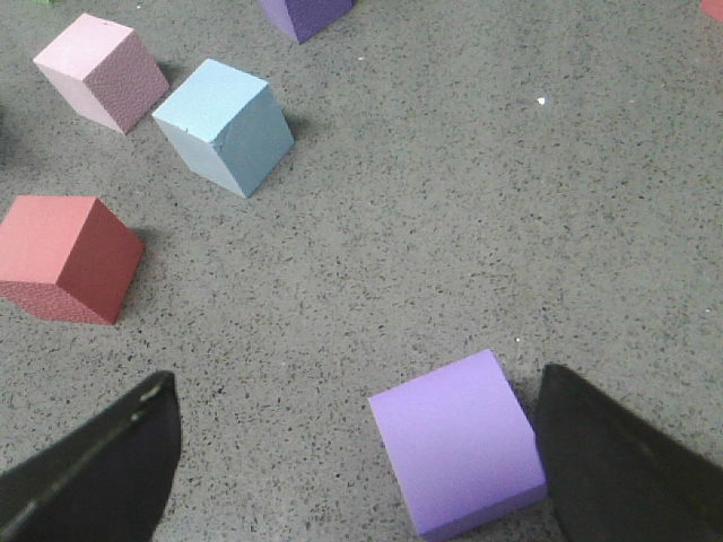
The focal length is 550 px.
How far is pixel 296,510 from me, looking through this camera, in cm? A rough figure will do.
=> 29 cm
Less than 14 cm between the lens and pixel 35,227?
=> no
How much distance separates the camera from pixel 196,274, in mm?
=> 380 mm
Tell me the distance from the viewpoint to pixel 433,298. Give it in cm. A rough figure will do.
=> 34 cm
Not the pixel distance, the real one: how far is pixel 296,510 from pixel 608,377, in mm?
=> 179 mm
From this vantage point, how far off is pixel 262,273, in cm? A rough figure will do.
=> 37 cm
